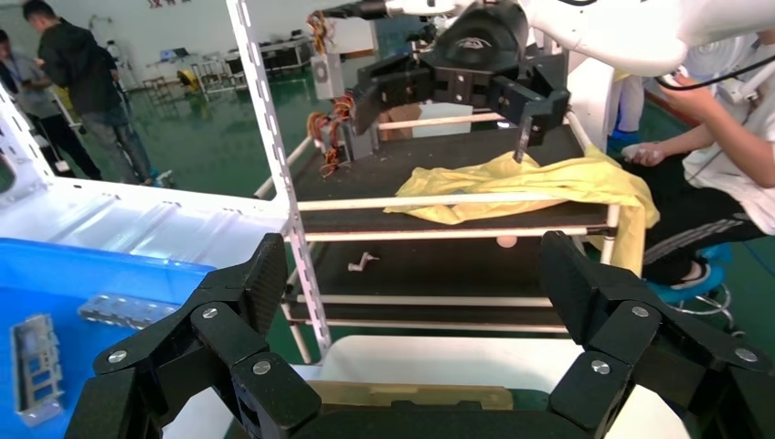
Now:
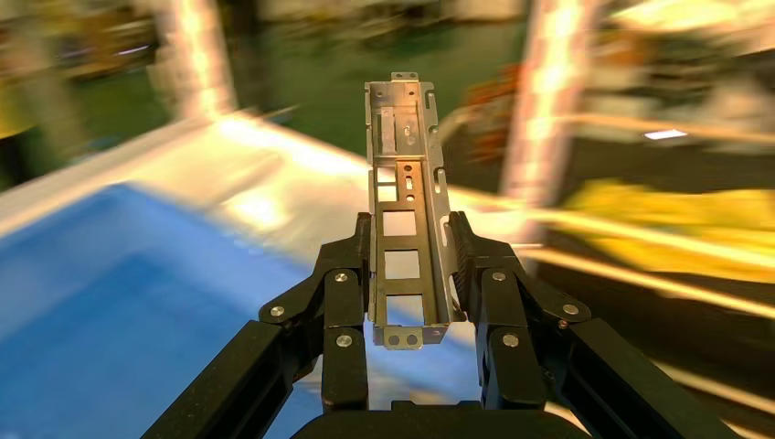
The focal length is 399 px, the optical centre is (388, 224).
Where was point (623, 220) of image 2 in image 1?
[431, 192]
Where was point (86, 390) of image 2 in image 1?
out of view
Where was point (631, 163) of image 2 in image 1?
[446, 148]
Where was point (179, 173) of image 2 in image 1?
[16, 230]
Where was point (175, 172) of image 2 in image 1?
[12, 230]
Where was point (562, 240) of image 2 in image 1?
[391, 219]
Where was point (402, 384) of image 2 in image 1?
hidden
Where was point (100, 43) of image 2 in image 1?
out of view
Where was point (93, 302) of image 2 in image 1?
out of view
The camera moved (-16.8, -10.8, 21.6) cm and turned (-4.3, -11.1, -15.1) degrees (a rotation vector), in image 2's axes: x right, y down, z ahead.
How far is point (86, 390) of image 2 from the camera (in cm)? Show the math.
Match in image 1: out of view, so can't triangulate
Estimated depth ≈ 27.7 cm
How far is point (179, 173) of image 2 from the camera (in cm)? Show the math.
Match in image 1: (16, 230)
Lens distortion: small
With the camera's turn undone = (16, 230) rotated by (4.3, 11.1, 15.1) degrees = (149, 126)
Shift in y = 126 - 173 = -47 px
Pixels from centre = 126 - 224 = -98 px
Depth = (focal length · move down - pixels from centre · move ahead) / shift = (399 · (-10.8) - (-98) · 21.6) / (-47) = (-4309.2 - (-2116.8)) / (-47) = -2192.4 / (-47) = 46.6 cm
